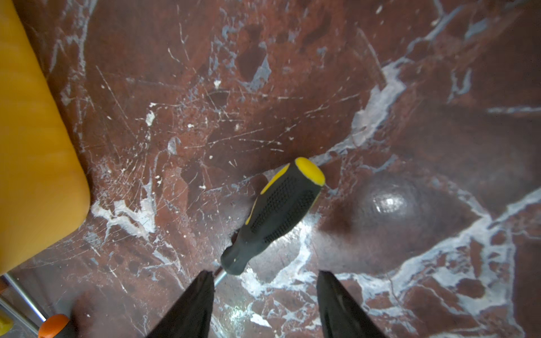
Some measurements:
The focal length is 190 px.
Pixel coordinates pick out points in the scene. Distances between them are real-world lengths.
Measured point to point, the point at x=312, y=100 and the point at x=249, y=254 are 0.088 m apart.
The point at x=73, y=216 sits 0.137 m from the camera.
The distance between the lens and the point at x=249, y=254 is 0.112 m.
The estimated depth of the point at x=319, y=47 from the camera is 0.094 m.
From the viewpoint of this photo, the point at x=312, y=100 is 0.101 m away.
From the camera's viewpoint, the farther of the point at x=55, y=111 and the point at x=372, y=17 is the point at x=55, y=111.
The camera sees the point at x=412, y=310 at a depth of 0.118 m.
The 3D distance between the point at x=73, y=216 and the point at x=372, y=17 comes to 0.216 m.
